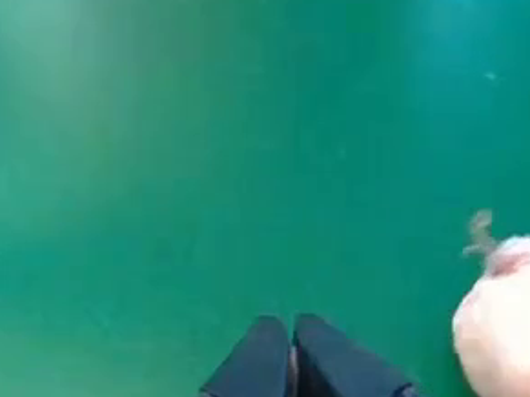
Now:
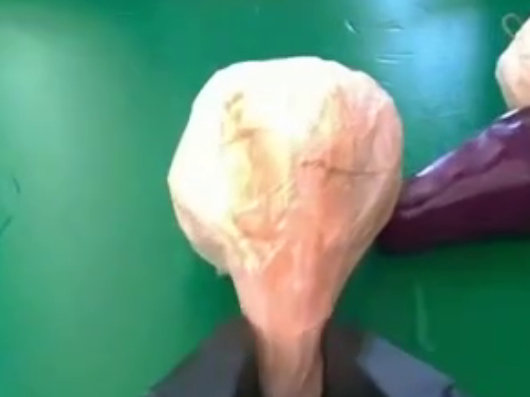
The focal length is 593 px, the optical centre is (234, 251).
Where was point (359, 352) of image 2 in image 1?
on the gripper
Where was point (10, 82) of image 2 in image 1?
out of view
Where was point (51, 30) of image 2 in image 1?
out of view
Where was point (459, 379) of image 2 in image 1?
on the gripper
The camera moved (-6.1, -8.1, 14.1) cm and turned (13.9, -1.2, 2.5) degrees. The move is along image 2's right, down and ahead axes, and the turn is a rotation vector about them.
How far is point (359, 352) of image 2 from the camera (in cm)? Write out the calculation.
Same point in image 1: it moves with the camera, so can't triangulate
Estimated depth ≈ 8.8 cm
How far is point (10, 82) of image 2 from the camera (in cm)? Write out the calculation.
Same point in image 1: out of view, so can't triangulate
Estimated depth ≈ 18.4 cm
